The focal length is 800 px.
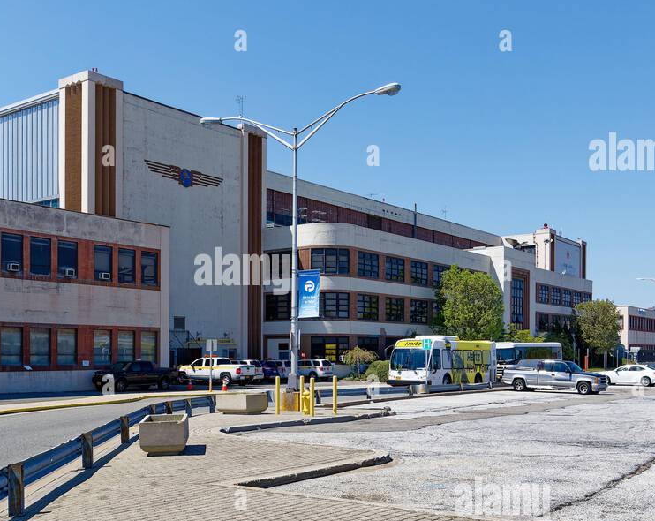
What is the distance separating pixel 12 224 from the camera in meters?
41.4

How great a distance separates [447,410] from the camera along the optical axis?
30.6 meters

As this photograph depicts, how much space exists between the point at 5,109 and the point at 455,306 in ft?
136

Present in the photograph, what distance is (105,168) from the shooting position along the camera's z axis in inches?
2052

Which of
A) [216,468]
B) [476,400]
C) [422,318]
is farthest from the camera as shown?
[422,318]

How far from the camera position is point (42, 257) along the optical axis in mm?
43195

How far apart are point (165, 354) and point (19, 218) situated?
529 inches

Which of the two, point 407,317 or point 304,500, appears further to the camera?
point 407,317

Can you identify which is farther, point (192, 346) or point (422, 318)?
point (422, 318)

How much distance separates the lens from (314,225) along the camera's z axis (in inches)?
2572

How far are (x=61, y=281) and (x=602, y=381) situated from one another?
31953 millimetres

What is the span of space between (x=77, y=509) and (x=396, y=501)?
4.38m

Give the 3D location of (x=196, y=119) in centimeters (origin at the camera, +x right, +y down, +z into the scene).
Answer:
(-995, -1065, 6069)

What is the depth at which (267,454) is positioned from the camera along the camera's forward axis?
15.8 m

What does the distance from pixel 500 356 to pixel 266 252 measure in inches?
834

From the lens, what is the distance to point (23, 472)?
32.2 feet

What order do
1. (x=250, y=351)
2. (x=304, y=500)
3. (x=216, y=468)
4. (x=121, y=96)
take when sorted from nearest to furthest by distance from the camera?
(x=304, y=500) < (x=216, y=468) < (x=121, y=96) < (x=250, y=351)

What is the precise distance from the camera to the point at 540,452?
17.0 metres

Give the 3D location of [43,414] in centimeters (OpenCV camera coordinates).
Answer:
(-1000, 542, 2714)

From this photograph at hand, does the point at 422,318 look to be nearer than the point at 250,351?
No

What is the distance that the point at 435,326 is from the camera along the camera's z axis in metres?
76.2

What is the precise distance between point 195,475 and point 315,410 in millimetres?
15296

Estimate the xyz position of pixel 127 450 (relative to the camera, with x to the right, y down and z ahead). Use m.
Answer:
(-4.19, 4.00, 16.30)
